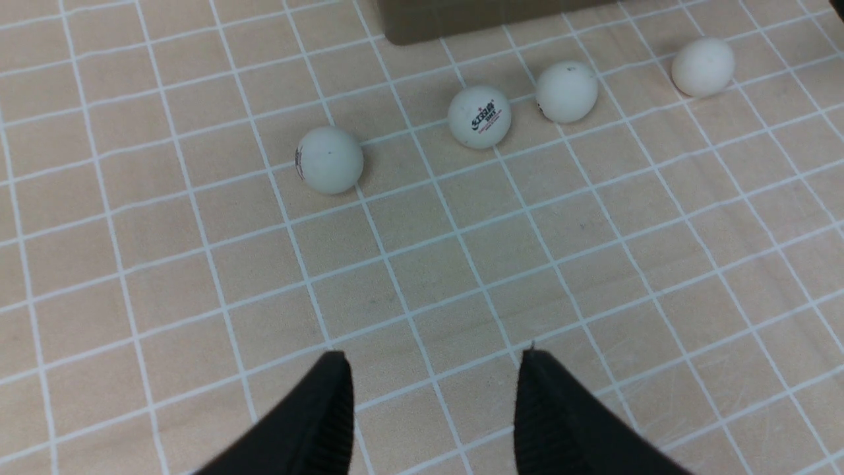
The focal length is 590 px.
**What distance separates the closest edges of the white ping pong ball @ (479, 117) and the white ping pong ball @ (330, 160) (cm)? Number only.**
5.9

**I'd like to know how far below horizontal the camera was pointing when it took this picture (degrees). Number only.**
66

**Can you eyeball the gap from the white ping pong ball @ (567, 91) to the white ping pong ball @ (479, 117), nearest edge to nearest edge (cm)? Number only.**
2.8

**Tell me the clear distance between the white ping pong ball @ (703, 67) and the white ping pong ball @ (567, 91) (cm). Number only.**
6.7

